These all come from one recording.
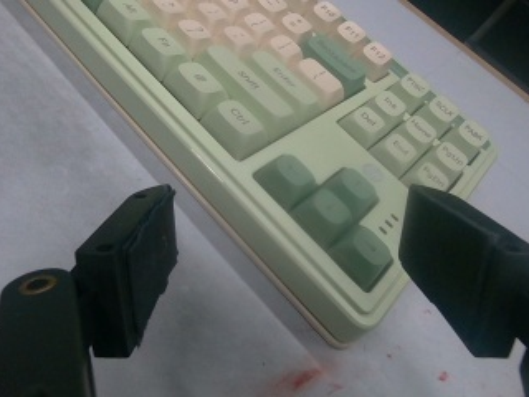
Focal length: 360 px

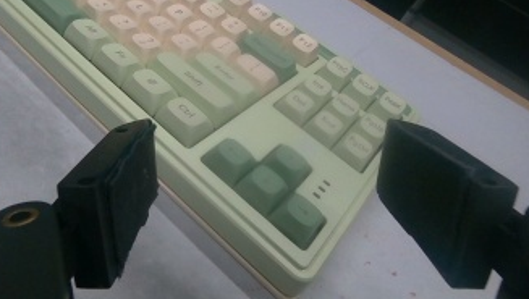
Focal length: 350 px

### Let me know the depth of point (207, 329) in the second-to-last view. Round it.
around 11 cm

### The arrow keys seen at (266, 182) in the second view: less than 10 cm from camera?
no

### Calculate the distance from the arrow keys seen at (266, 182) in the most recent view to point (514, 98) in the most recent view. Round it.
around 42 cm

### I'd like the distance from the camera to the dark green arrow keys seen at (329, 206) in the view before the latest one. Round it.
around 13 cm

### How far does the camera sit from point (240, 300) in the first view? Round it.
around 13 cm

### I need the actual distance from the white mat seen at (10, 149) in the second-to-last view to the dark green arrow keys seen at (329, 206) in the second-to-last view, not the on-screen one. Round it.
around 11 cm

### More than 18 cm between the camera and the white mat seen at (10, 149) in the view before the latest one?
no

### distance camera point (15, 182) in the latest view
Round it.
around 13 cm

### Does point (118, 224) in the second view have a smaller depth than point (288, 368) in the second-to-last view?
yes

